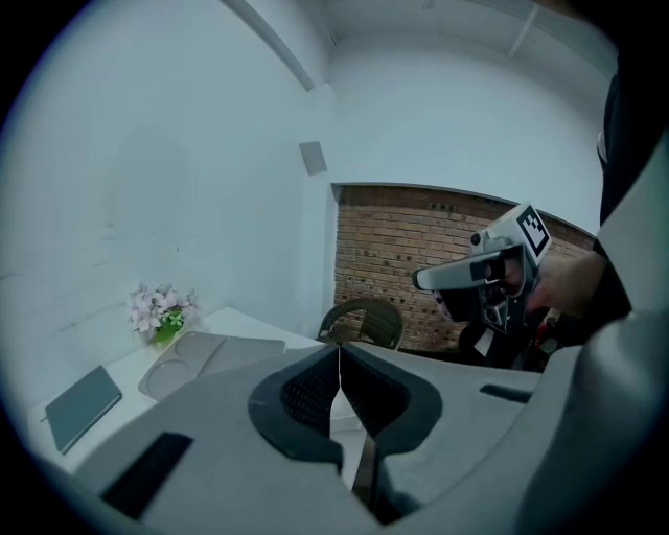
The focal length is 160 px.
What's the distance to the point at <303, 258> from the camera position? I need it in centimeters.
116.5 centimeters
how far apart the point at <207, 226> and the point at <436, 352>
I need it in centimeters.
186.7 centimeters
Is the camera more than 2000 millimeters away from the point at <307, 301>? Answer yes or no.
no
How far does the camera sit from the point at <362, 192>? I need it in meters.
1.160 meters
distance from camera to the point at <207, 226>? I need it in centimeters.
46.3 centimeters
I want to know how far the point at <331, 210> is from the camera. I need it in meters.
1.166 meters
